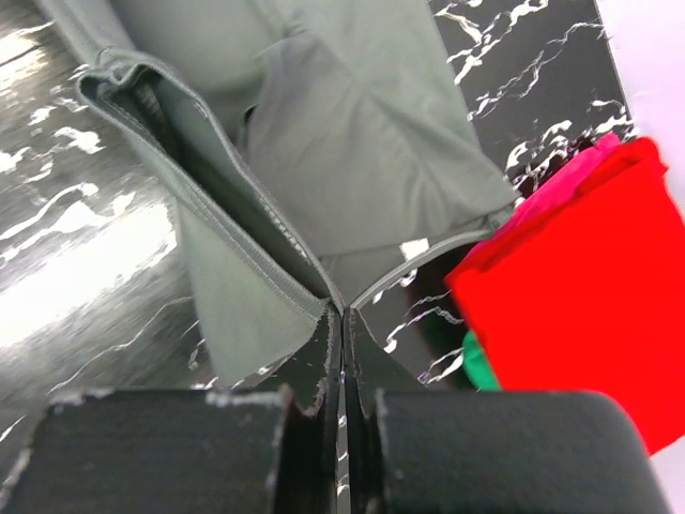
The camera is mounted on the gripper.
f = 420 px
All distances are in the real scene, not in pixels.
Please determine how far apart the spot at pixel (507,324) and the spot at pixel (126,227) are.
About 27.8 cm.

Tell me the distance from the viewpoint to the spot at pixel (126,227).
It's roughly 27.2 cm from the lens.

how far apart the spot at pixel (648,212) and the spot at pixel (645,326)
About 9.3 cm, straight-line.

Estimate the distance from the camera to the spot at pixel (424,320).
It's 36.5 cm away.

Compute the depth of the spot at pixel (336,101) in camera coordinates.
About 30.4 cm from the camera.

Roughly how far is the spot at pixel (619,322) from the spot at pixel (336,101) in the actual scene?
Somewhere around 28.2 cm.

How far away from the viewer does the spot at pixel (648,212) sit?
Its depth is about 32.9 cm.

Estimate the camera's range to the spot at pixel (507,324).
Roughly 31.5 cm.

